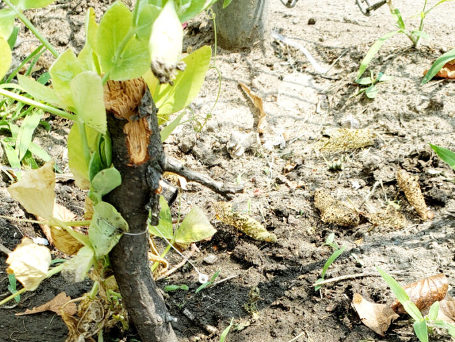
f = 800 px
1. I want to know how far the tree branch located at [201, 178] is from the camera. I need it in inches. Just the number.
12.5
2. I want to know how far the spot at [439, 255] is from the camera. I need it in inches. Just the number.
16.6
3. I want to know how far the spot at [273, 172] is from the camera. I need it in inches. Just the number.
19.8
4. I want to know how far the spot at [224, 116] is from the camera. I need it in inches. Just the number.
21.4
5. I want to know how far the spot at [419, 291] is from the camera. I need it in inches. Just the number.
15.5
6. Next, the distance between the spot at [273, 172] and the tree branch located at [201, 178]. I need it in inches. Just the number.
7.6
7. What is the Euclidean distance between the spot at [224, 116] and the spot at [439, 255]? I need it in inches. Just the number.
7.4
